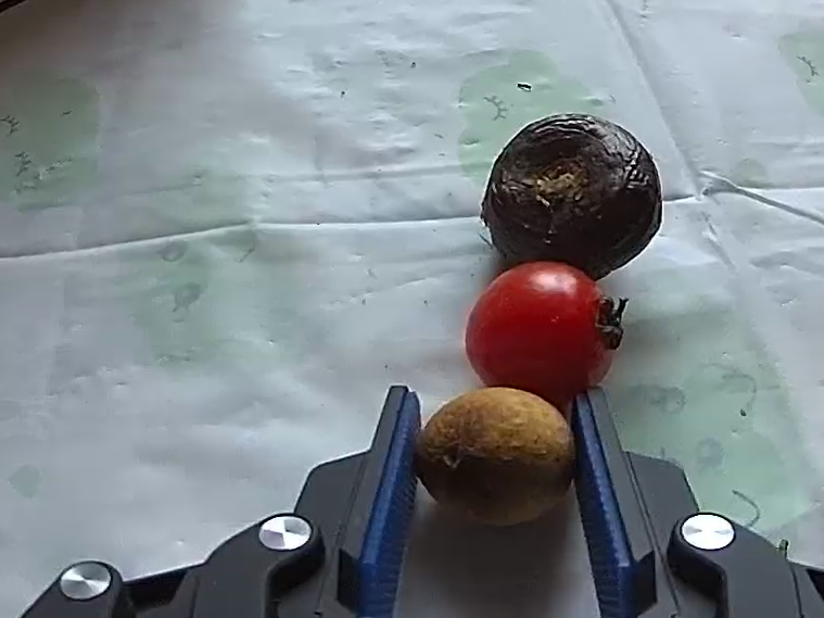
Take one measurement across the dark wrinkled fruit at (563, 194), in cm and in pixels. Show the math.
Actual span ≈ 3.9 cm
Edges: (486, 187), (661, 203)
Span in the image = √((661 - 486)² + (203 - 187)²) = 176 px
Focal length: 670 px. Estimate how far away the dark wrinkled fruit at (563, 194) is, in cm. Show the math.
Depth = focal length × actual span / span in the image = 670 × 3.9 / 176 = 14.8 cm
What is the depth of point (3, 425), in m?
0.12
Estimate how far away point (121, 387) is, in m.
0.13
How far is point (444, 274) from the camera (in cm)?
15.5
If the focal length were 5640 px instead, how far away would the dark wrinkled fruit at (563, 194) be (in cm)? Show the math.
Depth = focal length × actual span / span in the image = 5640 × 3.9 / 176 = 125.0 cm
